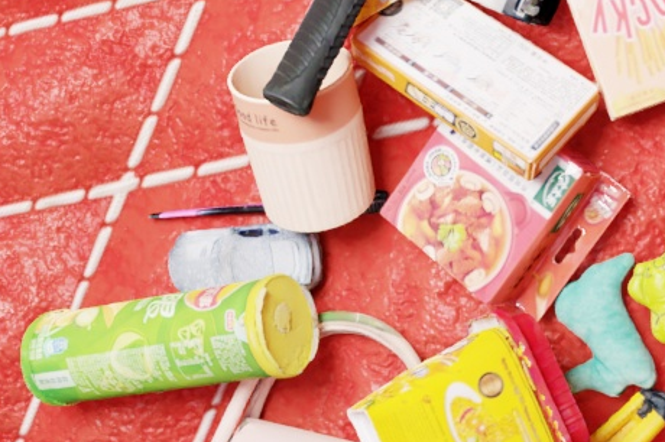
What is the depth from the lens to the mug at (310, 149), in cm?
90.5
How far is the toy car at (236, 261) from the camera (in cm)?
95.8
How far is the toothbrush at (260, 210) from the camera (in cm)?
96.3
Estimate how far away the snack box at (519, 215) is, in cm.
89.3
